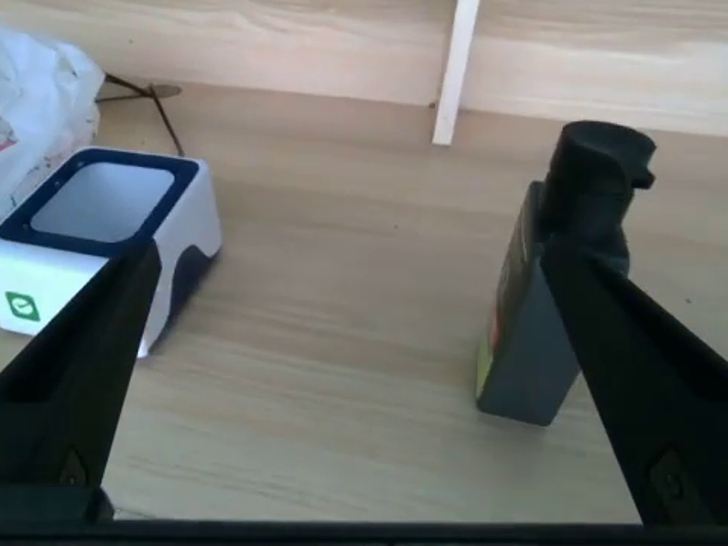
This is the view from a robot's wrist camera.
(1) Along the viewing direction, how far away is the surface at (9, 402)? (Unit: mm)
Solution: 71 mm or so.
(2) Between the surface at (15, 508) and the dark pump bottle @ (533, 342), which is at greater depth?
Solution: The dark pump bottle @ (533, 342), it's more distant.
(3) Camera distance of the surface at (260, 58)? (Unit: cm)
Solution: Close to 57.9 cm.
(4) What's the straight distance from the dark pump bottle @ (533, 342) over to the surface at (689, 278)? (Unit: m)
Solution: Close to 0.203 m.
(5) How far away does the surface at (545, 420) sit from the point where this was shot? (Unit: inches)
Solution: Approximately 9.9 in.
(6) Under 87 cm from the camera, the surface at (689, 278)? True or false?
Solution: True
